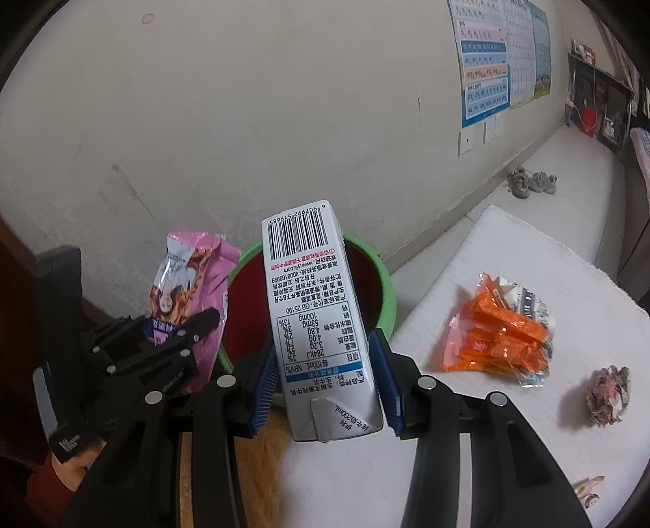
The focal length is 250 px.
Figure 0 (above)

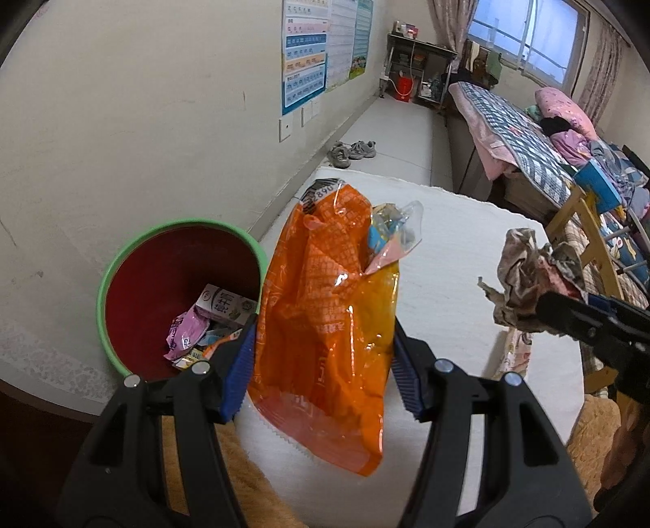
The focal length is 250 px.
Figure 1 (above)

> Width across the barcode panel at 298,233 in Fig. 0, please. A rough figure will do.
3 cm
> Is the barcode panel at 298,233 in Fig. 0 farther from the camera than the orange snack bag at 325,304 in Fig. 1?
Yes
